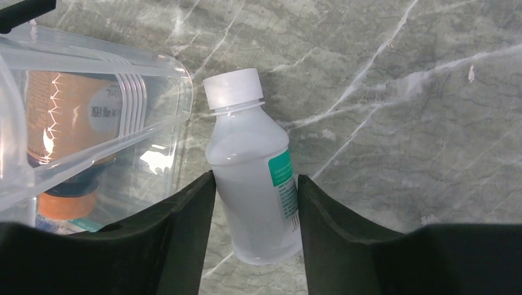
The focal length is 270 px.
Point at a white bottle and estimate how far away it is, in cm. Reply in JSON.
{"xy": [252, 184], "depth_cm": 12.9}
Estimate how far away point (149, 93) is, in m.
0.170
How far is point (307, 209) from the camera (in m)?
0.108
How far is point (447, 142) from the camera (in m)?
0.158
